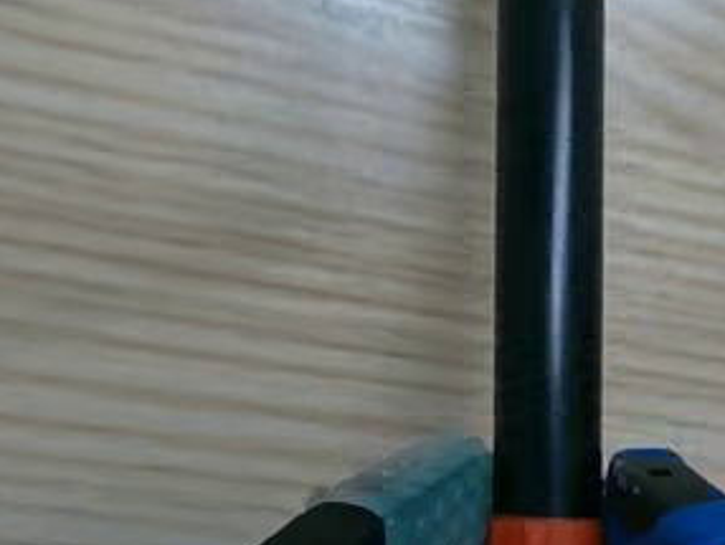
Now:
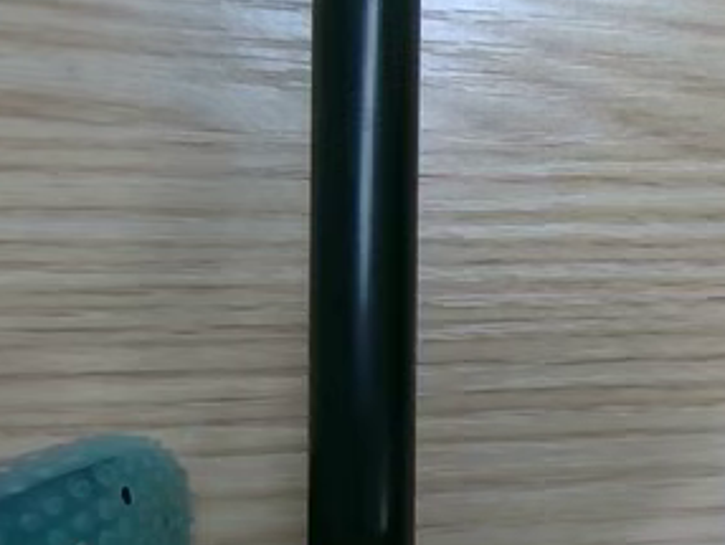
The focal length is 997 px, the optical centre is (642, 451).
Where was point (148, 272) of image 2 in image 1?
[352, 202]
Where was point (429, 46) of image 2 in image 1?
[636, 45]
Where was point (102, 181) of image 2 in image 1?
[329, 109]
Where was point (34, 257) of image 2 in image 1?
[253, 167]
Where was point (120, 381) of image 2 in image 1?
[305, 297]
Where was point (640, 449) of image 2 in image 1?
out of view
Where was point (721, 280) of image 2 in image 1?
out of view
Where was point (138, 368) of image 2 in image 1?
[324, 288]
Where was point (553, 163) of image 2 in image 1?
out of view
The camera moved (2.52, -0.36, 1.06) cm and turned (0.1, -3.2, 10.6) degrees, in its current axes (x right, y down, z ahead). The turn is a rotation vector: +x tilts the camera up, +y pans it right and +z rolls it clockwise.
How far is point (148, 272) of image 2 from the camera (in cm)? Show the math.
Match in image 1: (352, 202)
Lens distortion: small
Corrected for the turn = (352, 202) rotated by (-0.1, 3.2, -10.6) degrees = (372, 259)
Parallax in x = 372 - 148 = 224 px
Pixels from centre = 372 - 642 = -270 px
Depth = (focal length * move right - pixels from centre * move ahead) / parallax = (997 * 2.52 - (-270) * 1.06) / 224 = (2512.44 - (-286.2)) / 224 = 2798.64 / 224 = 12.5 cm
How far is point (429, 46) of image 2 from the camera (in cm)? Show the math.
Match in image 1: (636, 45)
Lens distortion: small
Corrected for the turn = (636, 45) rotated by (-0.1, 3.2, -10.6) degrees = (617, 50)
Parallax in x = 617 - 429 = 188 px
Pixels from centre = 617 - 642 = -25 px
Depth = (focal length * move right - pixels from centre * move ahead) / parallax = (997 * 2.52 - (-25) * 1.06) / 188 = (2512.44 - (-26.5)) / 188 = 2538.94 / 188 = 13.5 cm
